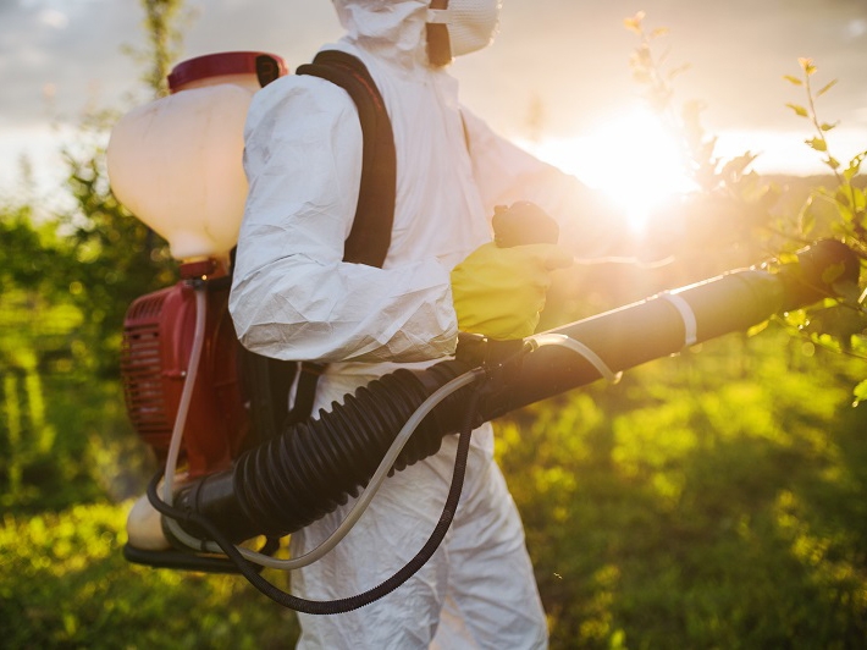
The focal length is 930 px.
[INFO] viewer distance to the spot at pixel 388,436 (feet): 5
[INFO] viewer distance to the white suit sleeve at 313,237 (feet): 4
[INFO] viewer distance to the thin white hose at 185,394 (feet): 5
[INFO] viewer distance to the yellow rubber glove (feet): 4
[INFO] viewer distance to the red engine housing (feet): 5
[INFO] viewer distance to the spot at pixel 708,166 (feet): 5
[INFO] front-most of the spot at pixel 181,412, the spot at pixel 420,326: spot at pixel 420,326
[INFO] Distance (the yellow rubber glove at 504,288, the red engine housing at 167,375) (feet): 2
